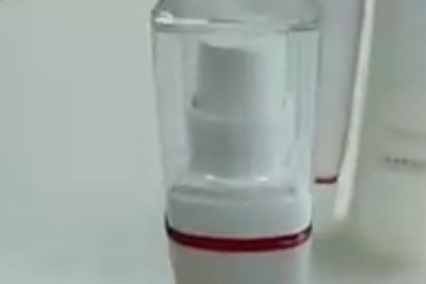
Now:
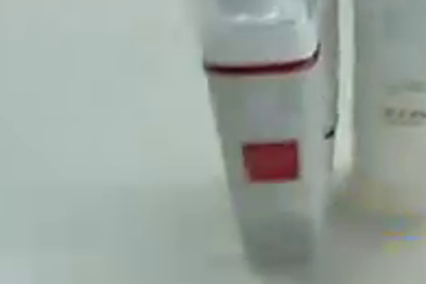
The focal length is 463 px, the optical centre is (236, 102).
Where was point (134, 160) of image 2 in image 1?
[159, 182]
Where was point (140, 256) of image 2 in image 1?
[154, 262]
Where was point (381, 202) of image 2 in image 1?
[375, 242]
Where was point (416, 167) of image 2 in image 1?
[408, 211]
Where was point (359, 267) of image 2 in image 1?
out of view
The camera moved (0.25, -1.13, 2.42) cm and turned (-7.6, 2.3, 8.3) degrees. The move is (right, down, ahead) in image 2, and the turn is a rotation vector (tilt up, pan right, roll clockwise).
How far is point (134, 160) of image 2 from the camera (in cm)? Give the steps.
In image 1: (159, 182)
Lens distortion: small
Without the rotation = (159, 182) rotated by (7.6, -2.3, -8.3) degrees = (149, 132)
Parallax in y = 132 - 160 = -28 px
Pixels from centre = 132 - 102 = 30 px
Depth = (focal length · move down - pixels from centre · move ahead) / parallax = (463 · (-1.13) - 30 · 2.42) / (-28) = (-523.19 - 72.6) / (-28) = -595.79 / (-28) = 21.3 cm
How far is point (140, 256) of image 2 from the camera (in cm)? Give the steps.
In image 1: (154, 262)
Lens distortion: too large to triangulate
Estimated depth ≈ 16.6 cm
